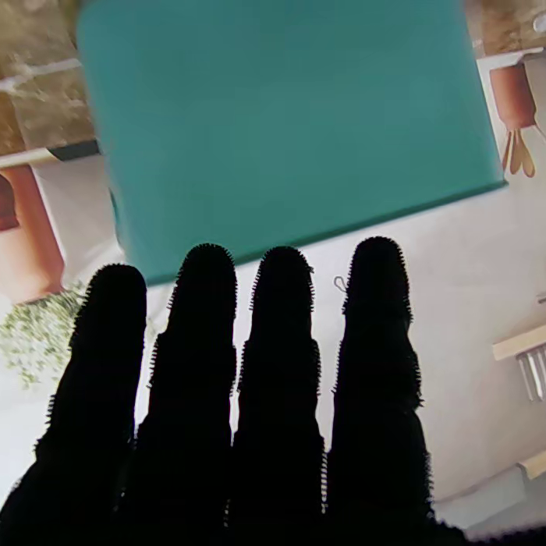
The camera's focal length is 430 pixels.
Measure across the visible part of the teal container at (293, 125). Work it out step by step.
Actual size ≈ 22.2 cm
Edges: (101, 147), (476, 67)
Size in pixels = √((476 - 101)² + (147 - 67)²) = 383 px
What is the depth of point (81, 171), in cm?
53.4
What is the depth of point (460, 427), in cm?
68.3
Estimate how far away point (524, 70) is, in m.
0.696
